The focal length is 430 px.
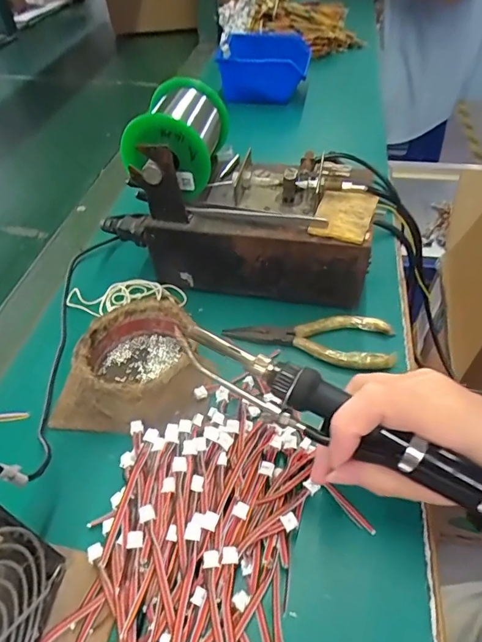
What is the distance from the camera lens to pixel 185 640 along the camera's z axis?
0.695ft

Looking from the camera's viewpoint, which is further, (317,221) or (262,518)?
(317,221)

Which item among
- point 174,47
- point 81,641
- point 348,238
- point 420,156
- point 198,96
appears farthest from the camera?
point 420,156

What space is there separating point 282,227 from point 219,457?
6.96 inches

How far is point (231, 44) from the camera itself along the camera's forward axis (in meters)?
0.652

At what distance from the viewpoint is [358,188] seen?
342 millimetres

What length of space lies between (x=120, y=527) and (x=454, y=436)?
0.182m

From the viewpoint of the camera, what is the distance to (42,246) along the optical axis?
0.456 m

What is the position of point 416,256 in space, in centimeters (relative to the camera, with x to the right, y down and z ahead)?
(18.5, -6.8, 45.4)

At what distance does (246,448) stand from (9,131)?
2.685 feet

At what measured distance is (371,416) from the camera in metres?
0.196

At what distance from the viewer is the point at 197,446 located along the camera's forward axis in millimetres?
253

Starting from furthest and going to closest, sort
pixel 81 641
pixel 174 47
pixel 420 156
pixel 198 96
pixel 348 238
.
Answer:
pixel 420 156, pixel 174 47, pixel 198 96, pixel 348 238, pixel 81 641

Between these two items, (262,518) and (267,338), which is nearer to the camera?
(262,518)

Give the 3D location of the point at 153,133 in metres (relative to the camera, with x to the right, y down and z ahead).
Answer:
(-0.064, -0.137, 0.316)

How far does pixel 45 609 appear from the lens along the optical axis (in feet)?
0.741

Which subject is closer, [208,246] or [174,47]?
[208,246]

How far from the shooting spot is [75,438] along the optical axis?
0.298 metres

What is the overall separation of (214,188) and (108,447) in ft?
0.726

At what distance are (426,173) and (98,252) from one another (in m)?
1.089

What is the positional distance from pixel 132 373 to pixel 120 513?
4.24 inches

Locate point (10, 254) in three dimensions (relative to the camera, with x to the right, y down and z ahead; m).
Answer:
(-0.234, -0.068, 0.440)

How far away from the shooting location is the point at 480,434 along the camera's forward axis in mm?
208
